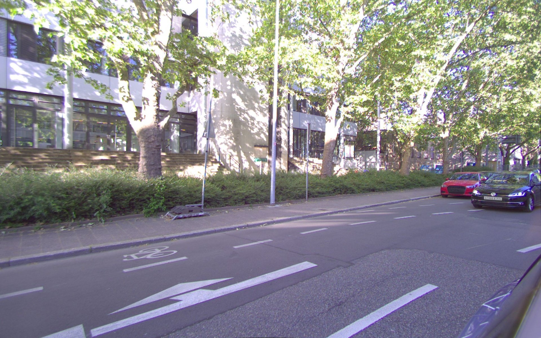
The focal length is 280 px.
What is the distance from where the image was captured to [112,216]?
728 cm

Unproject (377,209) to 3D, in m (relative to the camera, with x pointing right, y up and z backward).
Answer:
(4.19, -1.58, -10.56)

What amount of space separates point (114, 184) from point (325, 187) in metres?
8.90

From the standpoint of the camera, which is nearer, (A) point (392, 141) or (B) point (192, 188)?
(B) point (192, 188)

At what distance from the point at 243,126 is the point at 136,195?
41.5 ft

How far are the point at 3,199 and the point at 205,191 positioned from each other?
488 centimetres

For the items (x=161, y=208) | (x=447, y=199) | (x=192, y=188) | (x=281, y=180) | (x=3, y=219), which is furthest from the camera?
(x=447, y=199)

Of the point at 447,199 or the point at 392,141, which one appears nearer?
the point at 447,199

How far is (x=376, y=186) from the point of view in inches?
623

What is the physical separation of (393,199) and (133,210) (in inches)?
438

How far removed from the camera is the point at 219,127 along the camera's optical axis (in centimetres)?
1909

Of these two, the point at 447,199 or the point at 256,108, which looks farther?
the point at 256,108

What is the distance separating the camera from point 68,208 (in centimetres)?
680

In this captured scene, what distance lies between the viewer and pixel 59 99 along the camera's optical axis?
17502mm

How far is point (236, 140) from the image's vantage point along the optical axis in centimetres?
1932

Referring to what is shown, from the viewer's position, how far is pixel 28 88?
16.0 m

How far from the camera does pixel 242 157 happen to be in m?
19.6

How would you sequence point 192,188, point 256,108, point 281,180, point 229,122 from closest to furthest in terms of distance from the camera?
1. point 192,188
2. point 281,180
3. point 229,122
4. point 256,108

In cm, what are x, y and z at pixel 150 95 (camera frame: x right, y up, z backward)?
(-350, 204, -844)

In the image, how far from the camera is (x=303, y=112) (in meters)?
30.6

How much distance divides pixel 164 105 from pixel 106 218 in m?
15.2

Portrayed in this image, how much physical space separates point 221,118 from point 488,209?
49.3 feet

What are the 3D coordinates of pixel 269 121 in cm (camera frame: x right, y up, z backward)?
(18, 320, -2120)
